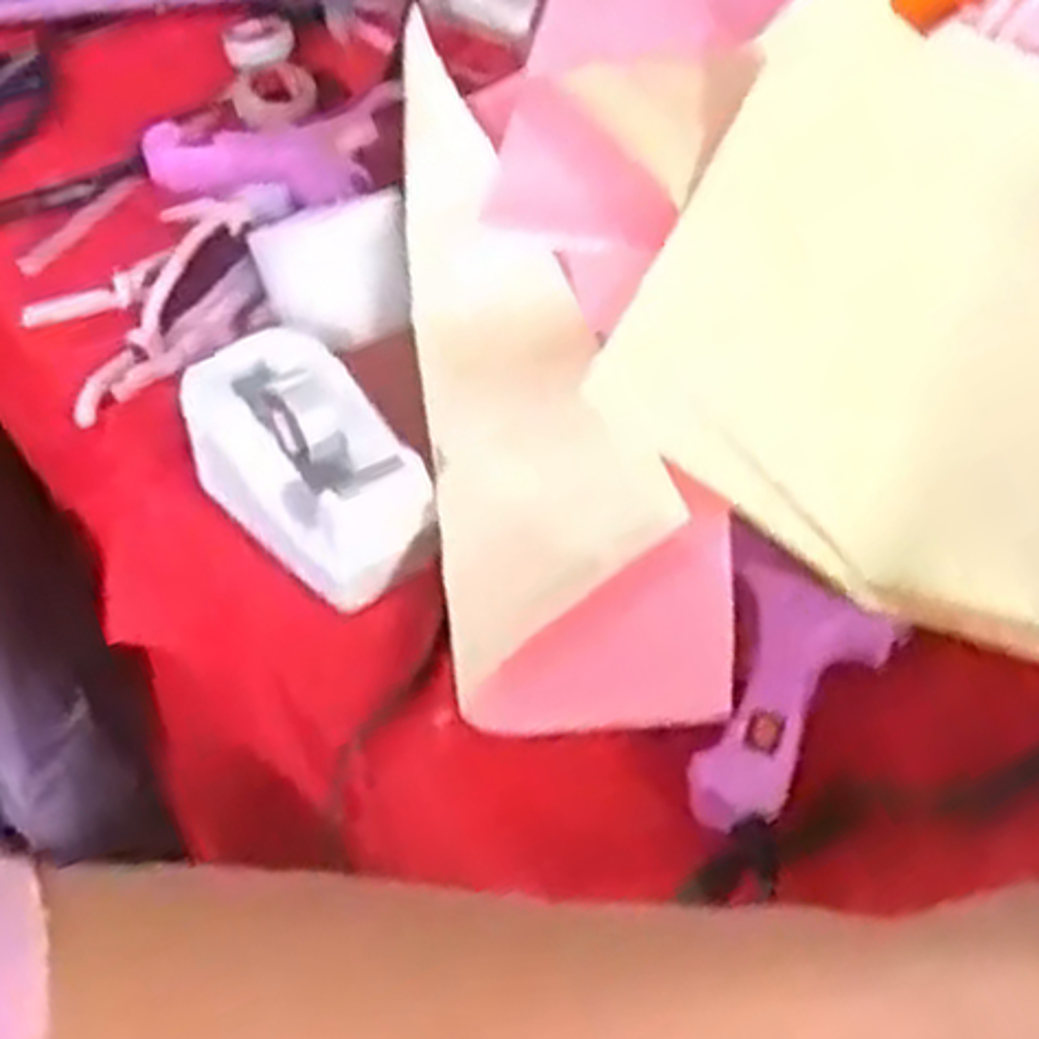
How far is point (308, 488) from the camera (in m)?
0.57
